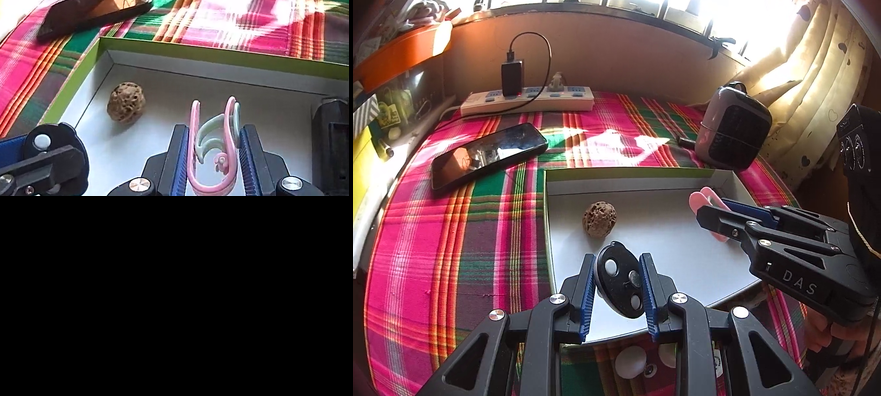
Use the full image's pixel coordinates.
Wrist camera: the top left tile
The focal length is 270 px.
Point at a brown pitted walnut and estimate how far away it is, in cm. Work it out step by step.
Position in the image: (126, 108)
Edges: (121, 123), (133, 81)
Span in the image = √((133 - 121)² + (123 - 81)²) = 44 px
Actual span ≈ 3.2 cm
Depth = focal length · actual span / span in the image = 270 · 3.2 / 44 = 19.6 cm
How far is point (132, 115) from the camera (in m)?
0.185
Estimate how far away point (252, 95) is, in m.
0.198
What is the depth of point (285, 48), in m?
0.226
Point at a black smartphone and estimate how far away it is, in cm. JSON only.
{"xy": [98, 11], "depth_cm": 29.1}
